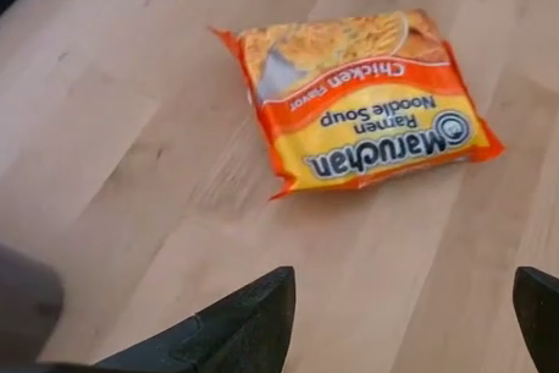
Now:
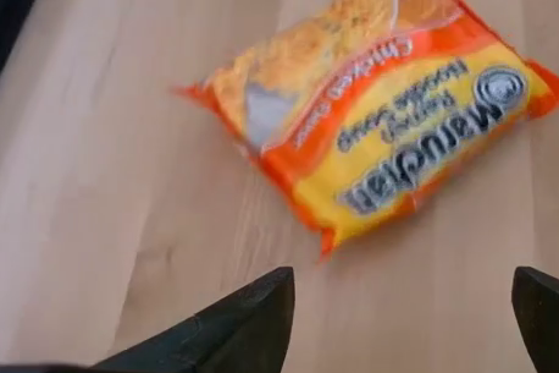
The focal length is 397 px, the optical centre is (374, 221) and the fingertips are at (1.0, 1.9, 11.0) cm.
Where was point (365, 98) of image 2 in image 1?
[354, 95]
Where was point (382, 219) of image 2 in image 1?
[331, 185]
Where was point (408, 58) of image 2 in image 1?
[396, 79]
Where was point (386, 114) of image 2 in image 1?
[364, 112]
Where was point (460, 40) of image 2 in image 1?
[439, 83]
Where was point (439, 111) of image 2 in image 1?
[403, 127]
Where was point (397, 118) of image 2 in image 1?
[370, 118]
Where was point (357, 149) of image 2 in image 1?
[333, 129]
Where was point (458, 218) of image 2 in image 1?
[389, 209]
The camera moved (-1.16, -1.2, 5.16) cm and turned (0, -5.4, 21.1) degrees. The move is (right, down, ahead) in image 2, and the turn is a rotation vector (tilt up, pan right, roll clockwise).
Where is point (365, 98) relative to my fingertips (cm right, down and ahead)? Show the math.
Same point in image 1: (354, 95)
Lens distortion: small
Corrected for the turn = (354, 95) rotated by (0, 5.4, -21.1) degrees = (347, 104)
Shift in x = 347 − 365 = -18 px
Pixels from centre = 347 − 374 = -27 px
Depth = (focal length × move right − pixels from centre × move ahead) ÷ shift = (397 × (-1.16) − (-27) × 5.16) ÷ (-18) = (-460.52 − (-139.32)) ÷ (-18) = -321.2 ÷ (-18) = 17.8 cm
Right of the camera = (x − centre x) × depth ÷ focal length = (365 − 374) × 17.8 ÷ 397 = -0.4 cm
Down from the camera = (y − centre y) × depth ÷ focal length = (98 − 221) × 17.8 ÷ 397 = -5.5 cm
Offset = (right, down, depth) − fingertips = (-0.4, -5.5, 17.8) − (1.0, 1.9, 11.0) = (-1.4, -7.4, 6.8) cm
If I closed now, would that point be between the fingertips? no
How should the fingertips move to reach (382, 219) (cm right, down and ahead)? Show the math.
Same point in image 1: (331, 185)
Lens distortion: small
Corrected for the turn = (331, 185) rotated by (0, 5.4, -21.1) degrees = (358, 196)
Shift in x = 358 − 382 = -24 px
Pixels from centre = 358 − 374 = -16 px
Depth = (focal length × move right − pixels from centre × move ahead) ÷ shift = (397 × (-1.16) − (-16) × 5.16) ÷ (-24) = (-460.52 − (-82.56)) ÷ (-24) = -377.96 ÷ (-24) = 15.7 cm
Right of the camera = (x − centre x) × depth ÷ focal length = (382 − 374) × 15.7 ÷ 397 = 0.3 cm
Down from the camera = (y − centre y) × depth ÷ focal length = (219 − 221) × 15.7 ÷ 397 = -0.1 cm
Offset = (right, down, depth) − fingertips = (0.3, -0.1, 15.7) − (1.0, 1.9, 11.0) = (-0.7, -2.0, 4.7) cm
If I closed now, would that point be between the fingertips? no
